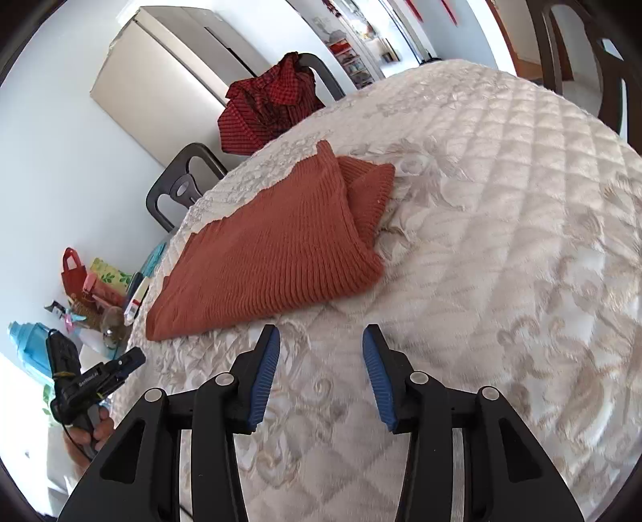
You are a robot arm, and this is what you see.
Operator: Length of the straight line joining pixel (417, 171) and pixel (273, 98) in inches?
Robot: 28.0
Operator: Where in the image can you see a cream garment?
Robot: not in this picture
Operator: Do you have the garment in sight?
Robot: yes
